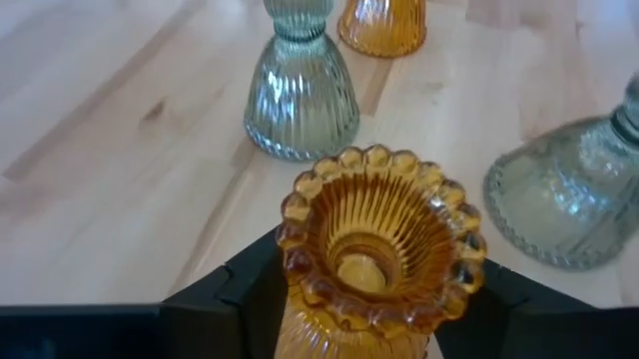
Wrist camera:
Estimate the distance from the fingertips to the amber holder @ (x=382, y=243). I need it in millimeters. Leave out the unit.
19
